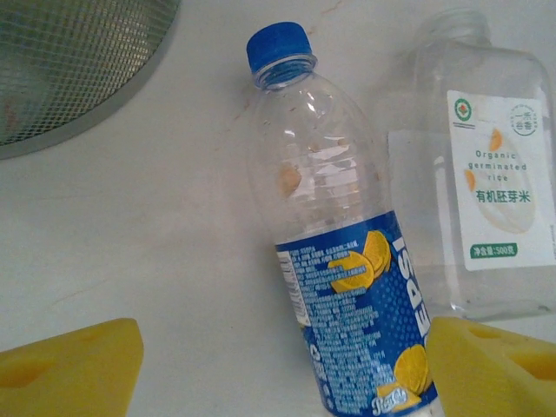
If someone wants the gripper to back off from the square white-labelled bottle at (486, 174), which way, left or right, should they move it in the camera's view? left
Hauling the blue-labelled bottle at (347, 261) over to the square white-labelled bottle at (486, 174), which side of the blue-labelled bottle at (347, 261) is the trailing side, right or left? left
